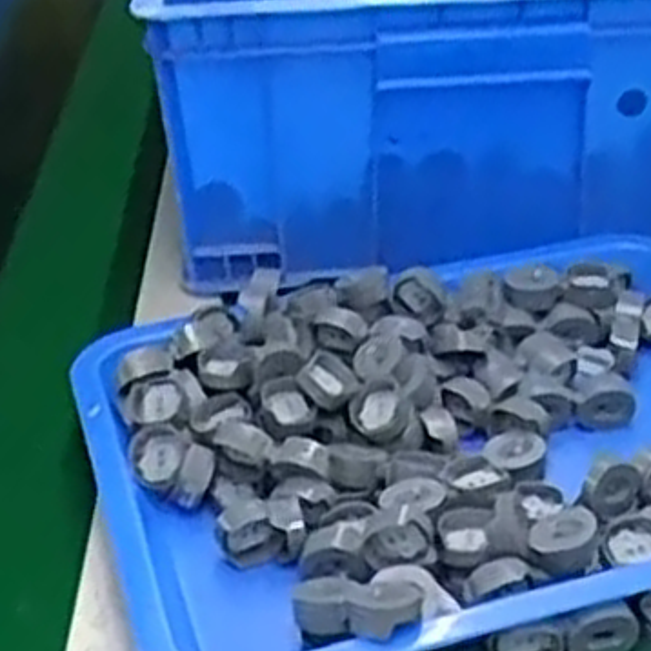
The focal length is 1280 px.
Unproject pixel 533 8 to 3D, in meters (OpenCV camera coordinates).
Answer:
(0.104, -0.158, 0.651)

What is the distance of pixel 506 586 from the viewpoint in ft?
1.65

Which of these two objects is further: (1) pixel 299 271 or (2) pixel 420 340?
(1) pixel 299 271

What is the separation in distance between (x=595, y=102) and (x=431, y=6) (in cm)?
10.5

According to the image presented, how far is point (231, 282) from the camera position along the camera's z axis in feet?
2.41

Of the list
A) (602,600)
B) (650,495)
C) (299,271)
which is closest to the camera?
(602,600)

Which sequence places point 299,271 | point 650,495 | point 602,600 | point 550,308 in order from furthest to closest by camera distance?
point 299,271, point 550,308, point 650,495, point 602,600

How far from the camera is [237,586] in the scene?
53.7 centimetres

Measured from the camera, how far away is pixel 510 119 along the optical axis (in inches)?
27.12

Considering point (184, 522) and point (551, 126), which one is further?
point (551, 126)

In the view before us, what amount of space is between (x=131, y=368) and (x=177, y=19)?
18.1 cm

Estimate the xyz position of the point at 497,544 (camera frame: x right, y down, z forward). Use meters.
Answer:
(0.069, 0.087, 0.506)

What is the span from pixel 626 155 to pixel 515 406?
0.18 m

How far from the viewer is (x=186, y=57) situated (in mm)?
669

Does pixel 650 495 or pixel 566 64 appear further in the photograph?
pixel 566 64

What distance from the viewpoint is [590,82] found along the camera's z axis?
26.22 inches

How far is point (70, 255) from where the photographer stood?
782mm

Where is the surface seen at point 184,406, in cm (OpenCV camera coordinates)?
(-6.5, 3.8, 59.7)

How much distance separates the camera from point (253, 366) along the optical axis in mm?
595

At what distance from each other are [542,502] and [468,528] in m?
0.06

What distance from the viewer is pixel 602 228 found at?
2.333 feet

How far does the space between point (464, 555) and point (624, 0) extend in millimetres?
300

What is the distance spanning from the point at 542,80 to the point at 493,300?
11.6 cm
